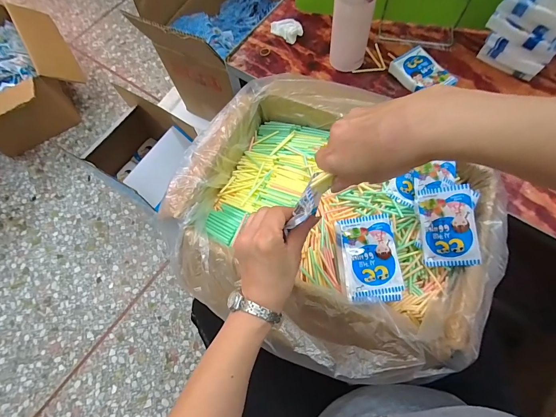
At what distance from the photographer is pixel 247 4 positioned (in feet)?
3.208

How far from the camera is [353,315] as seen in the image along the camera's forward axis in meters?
0.386

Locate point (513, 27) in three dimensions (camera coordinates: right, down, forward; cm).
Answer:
(40.7, -31.2, 53.3)

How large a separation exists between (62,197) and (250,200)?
1141mm

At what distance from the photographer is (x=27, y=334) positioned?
1.087m

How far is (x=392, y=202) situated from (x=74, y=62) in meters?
1.556

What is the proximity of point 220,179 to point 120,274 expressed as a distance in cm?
84.9

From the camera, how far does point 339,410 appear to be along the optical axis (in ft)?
1.314

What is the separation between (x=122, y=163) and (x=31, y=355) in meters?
0.734

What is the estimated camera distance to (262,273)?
31.1 centimetres

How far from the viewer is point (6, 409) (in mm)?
1002

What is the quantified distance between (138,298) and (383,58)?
1.072m

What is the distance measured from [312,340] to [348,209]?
19.7cm

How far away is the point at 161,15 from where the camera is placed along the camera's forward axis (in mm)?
812

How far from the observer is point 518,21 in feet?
1.726

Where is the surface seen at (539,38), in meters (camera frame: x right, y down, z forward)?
(0.442, -0.286, 0.523)

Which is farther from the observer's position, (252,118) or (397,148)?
(252,118)

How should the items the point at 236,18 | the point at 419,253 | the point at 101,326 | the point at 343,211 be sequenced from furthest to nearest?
the point at 101,326 > the point at 236,18 > the point at 343,211 > the point at 419,253

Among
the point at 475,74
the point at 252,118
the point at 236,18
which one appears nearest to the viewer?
the point at 252,118

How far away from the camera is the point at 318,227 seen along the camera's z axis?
0.464 m

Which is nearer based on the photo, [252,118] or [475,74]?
[252,118]

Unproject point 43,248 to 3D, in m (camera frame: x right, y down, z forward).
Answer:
(-0.909, 0.156, 1.199)

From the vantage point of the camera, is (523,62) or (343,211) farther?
(523,62)
